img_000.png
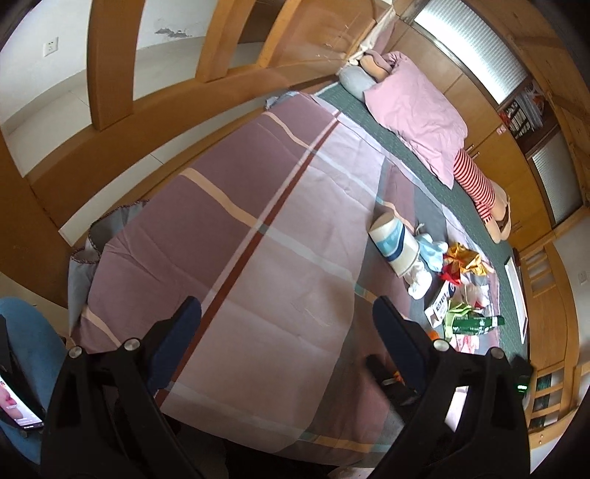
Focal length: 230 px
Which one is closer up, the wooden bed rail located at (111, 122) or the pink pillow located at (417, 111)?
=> The wooden bed rail
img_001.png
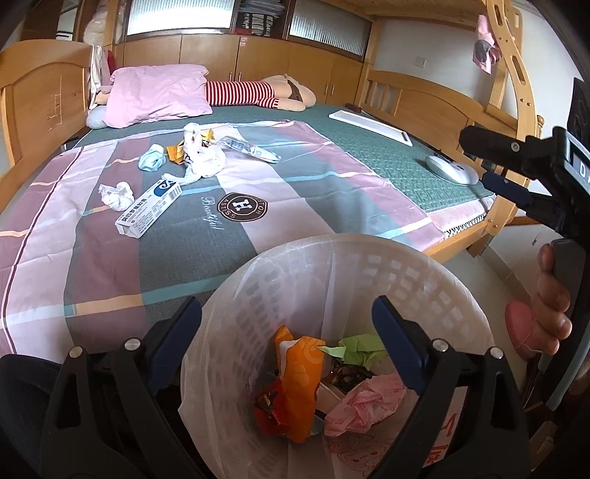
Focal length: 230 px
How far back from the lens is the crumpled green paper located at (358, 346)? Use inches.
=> About 11.0 inches
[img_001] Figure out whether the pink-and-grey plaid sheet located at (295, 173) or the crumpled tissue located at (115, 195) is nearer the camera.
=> The crumpled tissue
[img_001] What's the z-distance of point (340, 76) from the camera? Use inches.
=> About 58.2 inches
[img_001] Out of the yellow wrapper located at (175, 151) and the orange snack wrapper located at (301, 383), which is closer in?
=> The orange snack wrapper
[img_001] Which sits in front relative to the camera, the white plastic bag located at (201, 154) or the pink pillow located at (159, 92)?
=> The white plastic bag
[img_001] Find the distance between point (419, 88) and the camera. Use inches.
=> About 42.8 inches
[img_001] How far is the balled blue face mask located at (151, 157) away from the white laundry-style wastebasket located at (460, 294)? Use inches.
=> About 22.5 inches
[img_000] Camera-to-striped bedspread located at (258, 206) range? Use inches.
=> About 11.2 inches
